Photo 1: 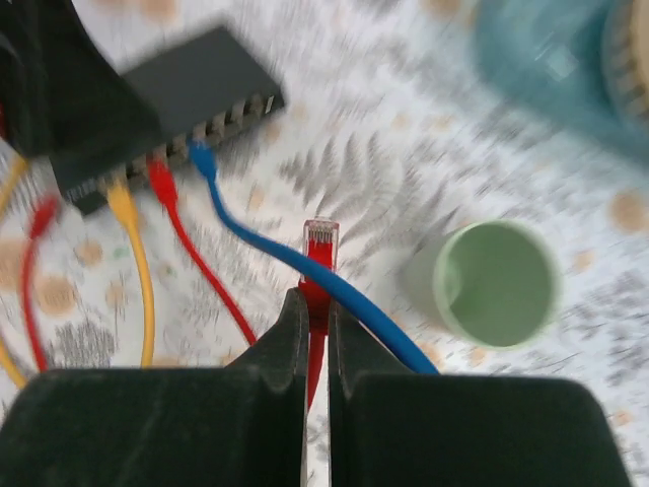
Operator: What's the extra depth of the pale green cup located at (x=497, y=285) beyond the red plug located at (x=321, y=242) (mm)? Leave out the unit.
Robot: 139
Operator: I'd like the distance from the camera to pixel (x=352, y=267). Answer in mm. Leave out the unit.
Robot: 333
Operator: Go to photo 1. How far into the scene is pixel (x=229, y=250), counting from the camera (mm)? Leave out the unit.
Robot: 323
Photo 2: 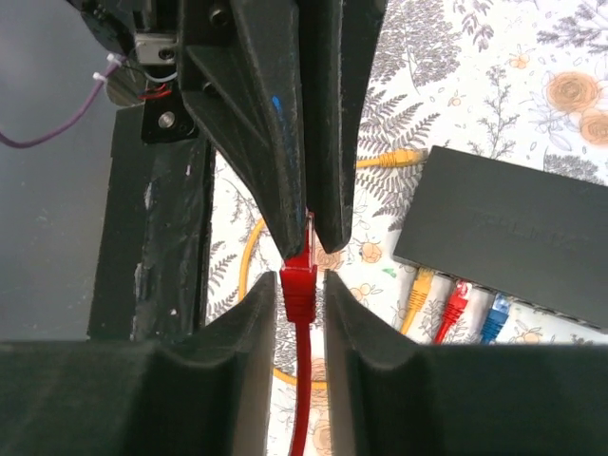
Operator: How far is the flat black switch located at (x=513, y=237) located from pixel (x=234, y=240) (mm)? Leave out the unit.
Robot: 238
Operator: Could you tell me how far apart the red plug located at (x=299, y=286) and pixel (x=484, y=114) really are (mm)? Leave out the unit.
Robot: 280
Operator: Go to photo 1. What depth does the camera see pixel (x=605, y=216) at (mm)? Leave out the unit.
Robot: 367
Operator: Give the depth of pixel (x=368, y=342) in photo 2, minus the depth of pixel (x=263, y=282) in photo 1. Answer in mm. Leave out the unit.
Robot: -244
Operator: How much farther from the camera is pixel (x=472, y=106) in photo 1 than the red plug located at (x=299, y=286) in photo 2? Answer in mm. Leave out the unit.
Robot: 221
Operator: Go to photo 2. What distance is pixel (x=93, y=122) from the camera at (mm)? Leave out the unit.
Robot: 457
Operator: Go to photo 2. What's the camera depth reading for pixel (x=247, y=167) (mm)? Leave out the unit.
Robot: 137
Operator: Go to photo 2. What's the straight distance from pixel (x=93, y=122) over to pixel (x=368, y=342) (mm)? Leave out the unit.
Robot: 493
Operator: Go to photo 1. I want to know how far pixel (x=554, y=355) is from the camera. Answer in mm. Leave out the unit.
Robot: 347
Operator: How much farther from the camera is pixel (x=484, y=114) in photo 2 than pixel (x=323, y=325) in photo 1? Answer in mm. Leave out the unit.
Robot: 205
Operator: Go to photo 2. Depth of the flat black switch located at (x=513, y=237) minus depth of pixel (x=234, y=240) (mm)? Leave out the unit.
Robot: -87
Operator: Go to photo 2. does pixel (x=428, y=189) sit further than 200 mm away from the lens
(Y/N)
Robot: Y.
